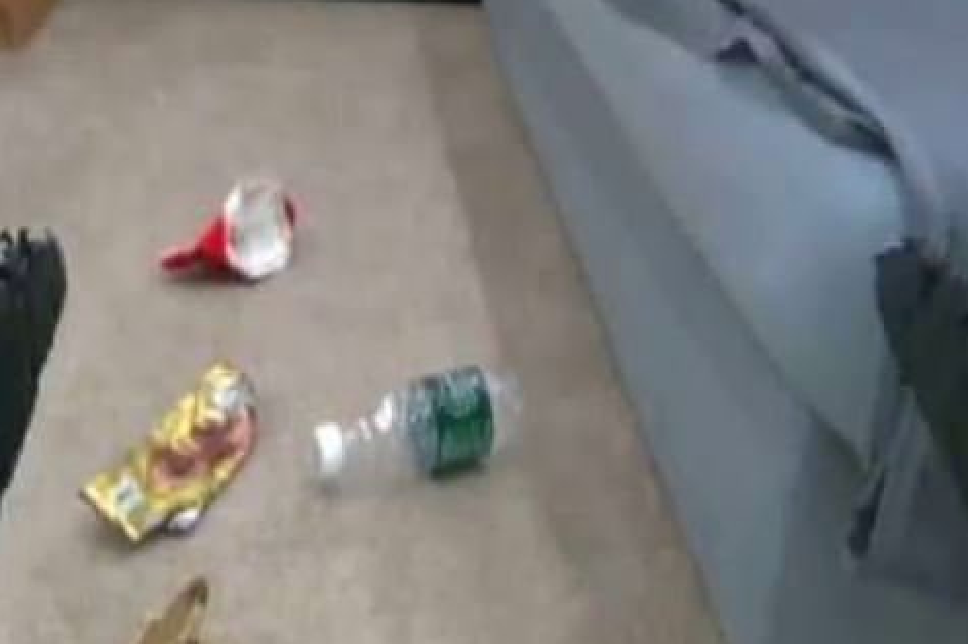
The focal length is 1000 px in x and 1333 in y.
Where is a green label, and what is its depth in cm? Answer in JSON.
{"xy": [450, 405], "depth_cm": 82.5}
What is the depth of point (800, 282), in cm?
56.8
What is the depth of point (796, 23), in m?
0.686
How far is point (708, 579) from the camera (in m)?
0.731
